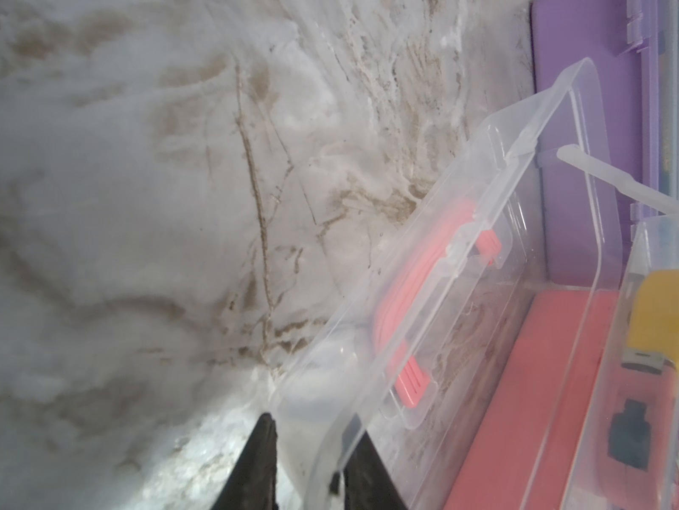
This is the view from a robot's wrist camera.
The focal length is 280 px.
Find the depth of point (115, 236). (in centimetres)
~8.3 cm
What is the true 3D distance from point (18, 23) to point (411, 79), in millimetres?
~167 mm
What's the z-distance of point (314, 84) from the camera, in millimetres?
~131 mm
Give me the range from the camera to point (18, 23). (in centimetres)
~7.0 cm
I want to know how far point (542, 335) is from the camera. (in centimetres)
~24.5 cm
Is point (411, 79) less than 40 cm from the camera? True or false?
true
